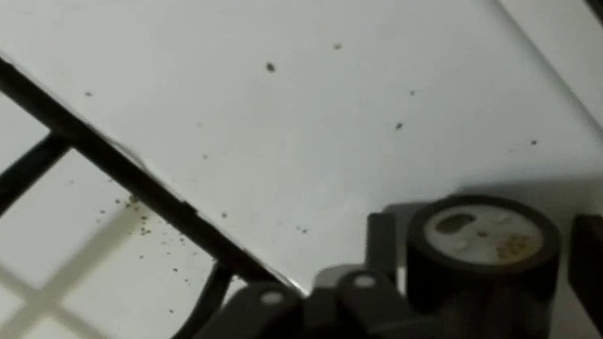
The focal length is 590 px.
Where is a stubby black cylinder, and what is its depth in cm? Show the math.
Pixel: (482, 241)
Opposite edges: (407, 273), (553, 294)
Span in pixels = √((553 − 407)² + (294 − 273)²) = 148 px
Physical span ≈ 3.8 cm
Distance = focal length × physical span / span in pixels = 590 × 3.8 / 148 = 15.1 cm
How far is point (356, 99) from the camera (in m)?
0.156
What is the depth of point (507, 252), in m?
0.150
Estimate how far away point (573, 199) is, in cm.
16.9
